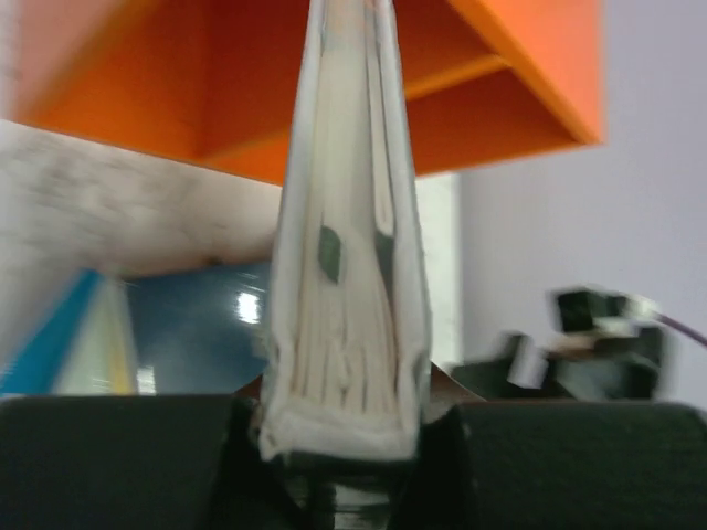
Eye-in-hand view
how far point (549, 25) from point (573, 53)
[A] 5.0 cm
[B] 8.8 cm
A
For point (530, 71) and point (573, 53), whose distance to the camera is larger?
[A] point (573, 53)
[B] point (530, 71)
A
If you stretched a string from point (530, 71) straight to point (40, 156), how long would it be?
[A] 37.9 cm
[B] 69.8 cm
A
Which is further into the scene, point (40, 156) or point (429, 129)?
[A] point (429, 129)
[B] point (40, 156)
A
Point (604, 325) to point (429, 129), how far?
[A] 26.2 cm
[B] 102.7 cm
[C] 51.8 cm
[D] 203.3 cm
A
is point (604, 325) nearer to camera compared to point (102, 387)
[A] Yes
[B] No
B
What's the depth of point (549, 25) in this frame?
[A] 18.3 cm
[B] 43.4 cm
[C] 66.8 cm
[D] 28.1 cm
D
